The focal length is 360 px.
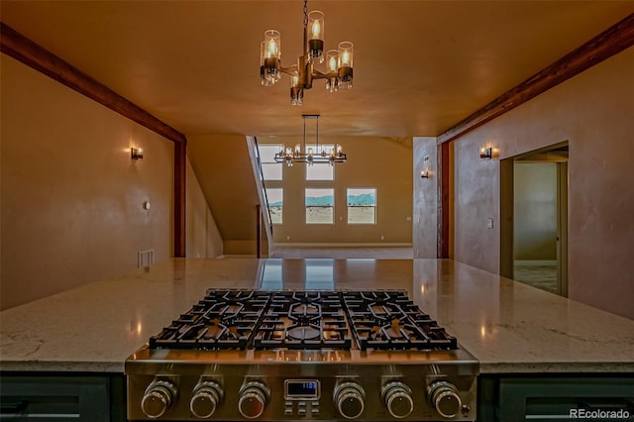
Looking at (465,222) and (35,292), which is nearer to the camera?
(35,292)

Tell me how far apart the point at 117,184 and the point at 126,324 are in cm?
351

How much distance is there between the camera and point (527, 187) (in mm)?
8164

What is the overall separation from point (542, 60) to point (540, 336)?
2941 mm

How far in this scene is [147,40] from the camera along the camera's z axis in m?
2.71

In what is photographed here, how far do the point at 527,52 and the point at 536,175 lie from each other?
6141 millimetres

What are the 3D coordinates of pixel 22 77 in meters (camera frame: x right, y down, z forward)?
(-2.29, -1.04, 2.79)

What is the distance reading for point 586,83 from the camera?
3.04 metres

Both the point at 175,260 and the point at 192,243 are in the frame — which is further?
the point at 192,243

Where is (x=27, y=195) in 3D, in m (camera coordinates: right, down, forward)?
(-2.28, -0.12, 2.82)

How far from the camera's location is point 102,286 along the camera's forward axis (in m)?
1.82

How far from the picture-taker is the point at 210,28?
254 centimetres

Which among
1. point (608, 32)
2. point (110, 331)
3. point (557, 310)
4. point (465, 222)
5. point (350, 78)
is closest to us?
point (110, 331)

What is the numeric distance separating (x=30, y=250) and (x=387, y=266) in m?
2.81

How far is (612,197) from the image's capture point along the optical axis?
9.10 ft

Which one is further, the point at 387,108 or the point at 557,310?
the point at 387,108

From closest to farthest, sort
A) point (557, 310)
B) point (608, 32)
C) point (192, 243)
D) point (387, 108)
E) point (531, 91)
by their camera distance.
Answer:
point (557, 310)
point (608, 32)
point (531, 91)
point (387, 108)
point (192, 243)

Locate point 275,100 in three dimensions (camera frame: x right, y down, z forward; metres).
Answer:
(-0.49, -1.30, 4.22)

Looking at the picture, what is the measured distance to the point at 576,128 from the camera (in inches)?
126

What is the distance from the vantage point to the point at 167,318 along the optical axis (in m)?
1.28

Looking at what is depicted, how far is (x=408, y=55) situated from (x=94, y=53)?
2.60 metres

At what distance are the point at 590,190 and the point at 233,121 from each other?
4.31 metres

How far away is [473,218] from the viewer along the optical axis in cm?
541
